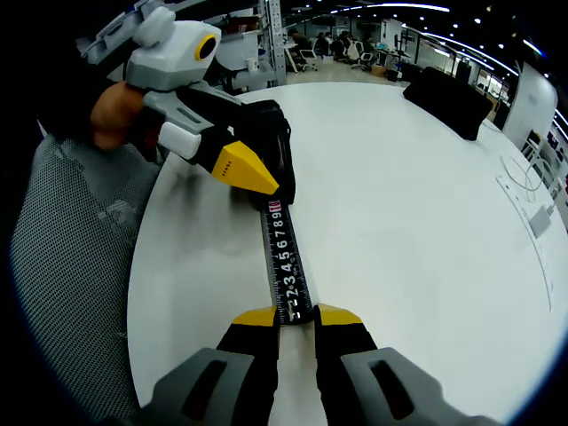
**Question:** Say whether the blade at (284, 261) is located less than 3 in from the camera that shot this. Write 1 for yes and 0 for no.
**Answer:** 0

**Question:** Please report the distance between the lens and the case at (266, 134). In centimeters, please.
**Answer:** around 14 cm

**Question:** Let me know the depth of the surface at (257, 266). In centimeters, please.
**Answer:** around 15 cm

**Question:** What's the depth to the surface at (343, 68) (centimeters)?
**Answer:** around 328 cm

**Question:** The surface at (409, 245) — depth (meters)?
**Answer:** around 0.14 m

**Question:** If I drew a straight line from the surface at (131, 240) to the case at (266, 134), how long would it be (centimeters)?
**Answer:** around 22 cm

